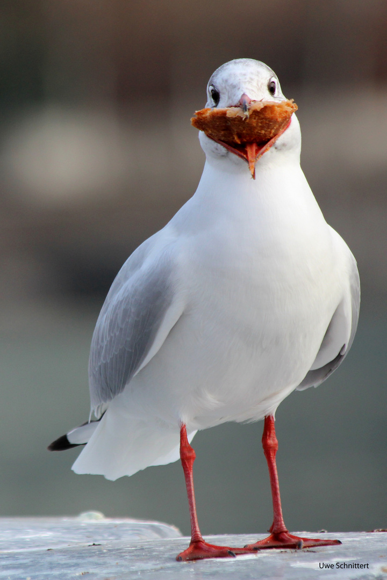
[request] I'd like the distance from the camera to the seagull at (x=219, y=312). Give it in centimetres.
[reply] Roughly 63.8 cm.
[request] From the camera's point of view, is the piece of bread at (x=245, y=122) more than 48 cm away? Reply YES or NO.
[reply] YES
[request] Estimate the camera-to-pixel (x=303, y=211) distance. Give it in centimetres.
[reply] Roughly 64.7 cm from the viewpoint.
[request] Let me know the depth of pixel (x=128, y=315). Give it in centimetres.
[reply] Somewhere near 70.1 cm.
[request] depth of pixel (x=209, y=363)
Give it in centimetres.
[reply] The depth is 65.5 cm.
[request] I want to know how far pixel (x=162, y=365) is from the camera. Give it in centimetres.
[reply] It's 67.8 cm away.
